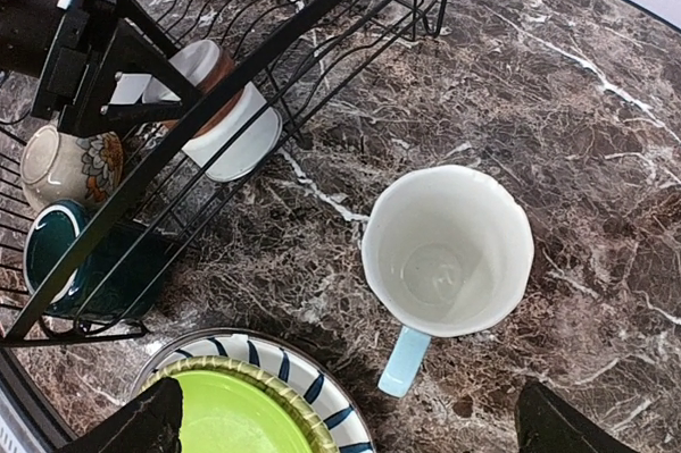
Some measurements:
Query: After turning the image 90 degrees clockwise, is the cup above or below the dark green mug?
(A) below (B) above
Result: (A)
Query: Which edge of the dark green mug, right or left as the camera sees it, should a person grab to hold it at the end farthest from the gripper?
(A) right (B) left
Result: (B)
